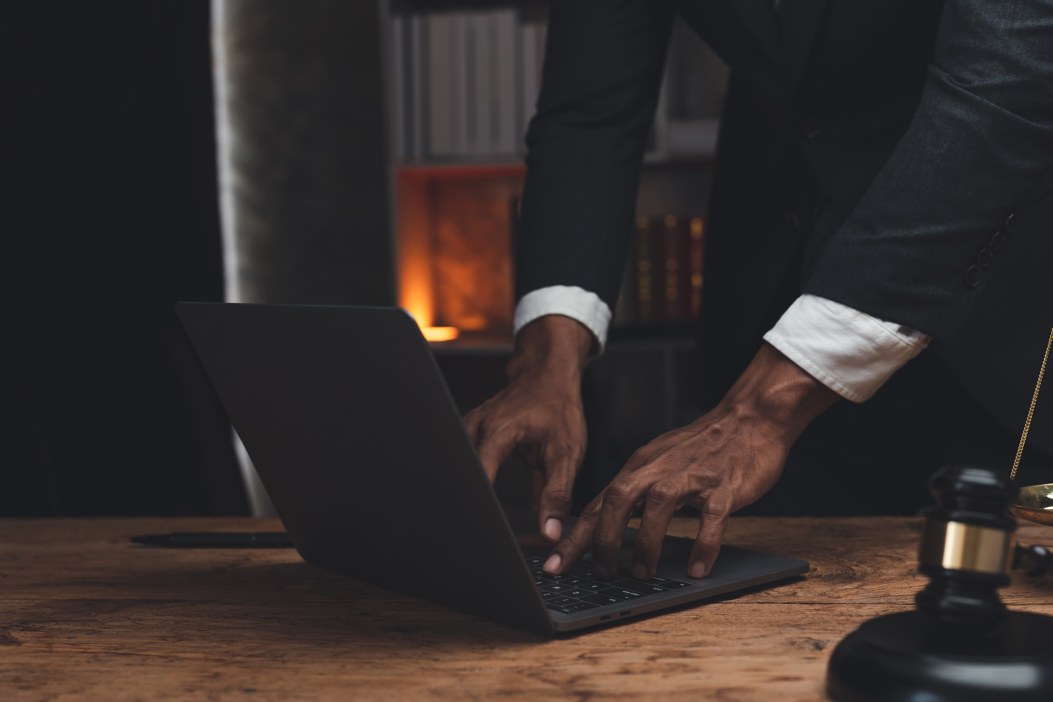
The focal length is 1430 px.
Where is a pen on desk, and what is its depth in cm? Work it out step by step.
Pixel: (218, 540)
Edges: (132, 538), (292, 540)
Apparent size = √((292 - 132)² + (540 - 538)²) = 160 px
Actual size ≈ 13.0 cm
Distance from the camera = focal length · actual size / apparent size = 1430 · 13.0 / 160 = 116.2 cm
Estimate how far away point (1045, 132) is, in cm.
108.2
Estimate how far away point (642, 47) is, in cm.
147.6
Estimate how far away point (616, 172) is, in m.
1.418
